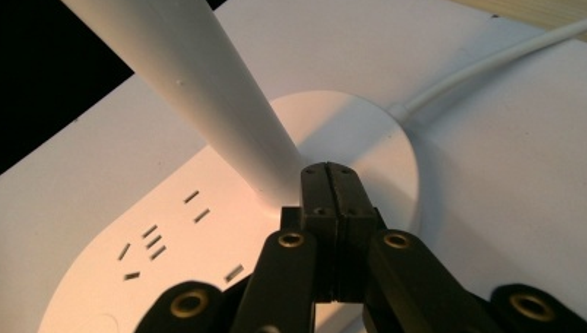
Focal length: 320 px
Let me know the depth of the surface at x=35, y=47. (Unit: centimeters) From the viewpoint of this photo, the surface at x=35, y=47 is 27.4cm away.
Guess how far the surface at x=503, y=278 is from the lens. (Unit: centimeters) Seen from the camera, the surface at x=503, y=278 lies at a depth of 11.5cm.
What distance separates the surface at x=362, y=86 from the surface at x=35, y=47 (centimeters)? The segment joining the surface at x=362, y=86 and the surface at x=35, y=47 has a length of 28.5cm.
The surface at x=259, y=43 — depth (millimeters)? The surface at x=259, y=43 sits 247mm from the camera.
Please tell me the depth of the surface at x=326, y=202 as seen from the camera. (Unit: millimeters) From the viewpoint of this photo, the surface at x=326, y=202 is 79mm away.
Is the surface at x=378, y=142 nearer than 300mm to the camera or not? yes
